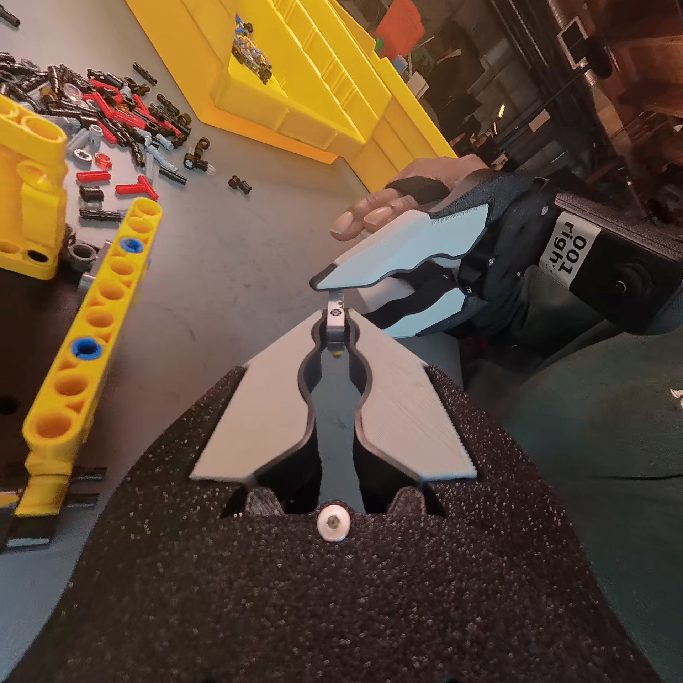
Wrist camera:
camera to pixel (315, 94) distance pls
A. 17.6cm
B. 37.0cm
B
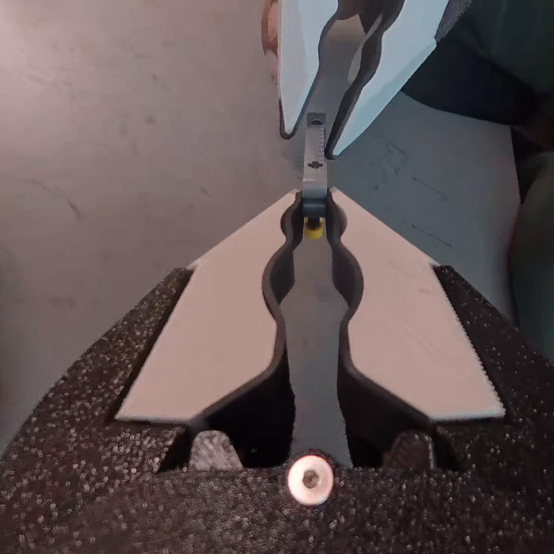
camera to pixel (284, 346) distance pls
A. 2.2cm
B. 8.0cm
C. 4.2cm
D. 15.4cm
B
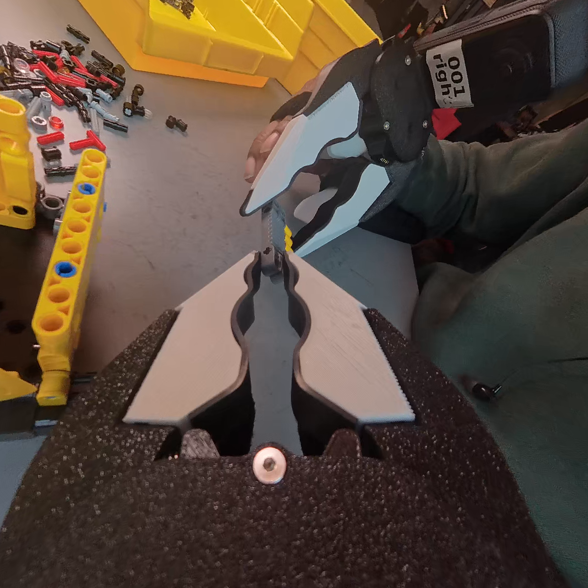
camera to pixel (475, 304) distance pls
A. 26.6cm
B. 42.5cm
A
